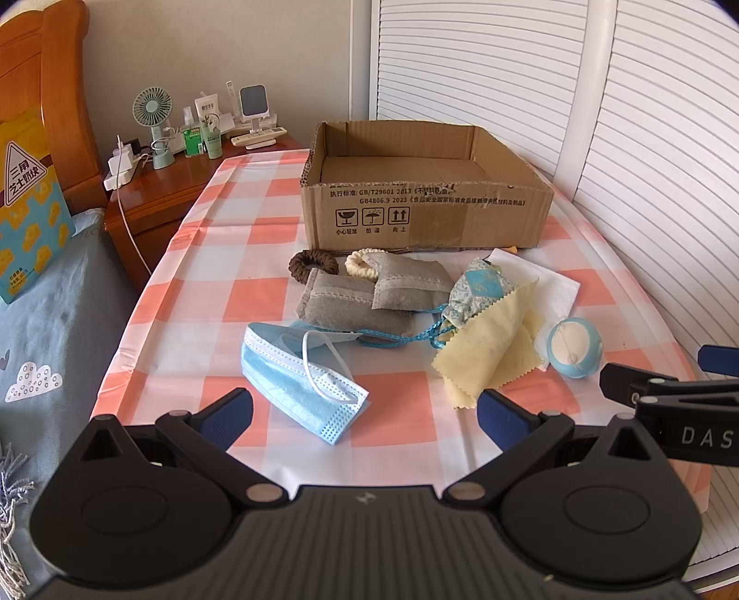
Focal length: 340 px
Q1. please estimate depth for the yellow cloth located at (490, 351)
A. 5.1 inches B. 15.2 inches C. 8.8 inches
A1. C. 8.8 inches

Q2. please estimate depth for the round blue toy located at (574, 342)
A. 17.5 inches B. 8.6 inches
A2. B. 8.6 inches

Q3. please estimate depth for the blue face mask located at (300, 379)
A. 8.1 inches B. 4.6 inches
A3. A. 8.1 inches

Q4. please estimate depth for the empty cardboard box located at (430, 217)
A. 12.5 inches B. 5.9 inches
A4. A. 12.5 inches

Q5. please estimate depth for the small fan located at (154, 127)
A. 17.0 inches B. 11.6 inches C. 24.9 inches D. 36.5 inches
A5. C. 24.9 inches

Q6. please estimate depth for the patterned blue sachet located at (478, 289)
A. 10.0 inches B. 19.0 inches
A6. A. 10.0 inches

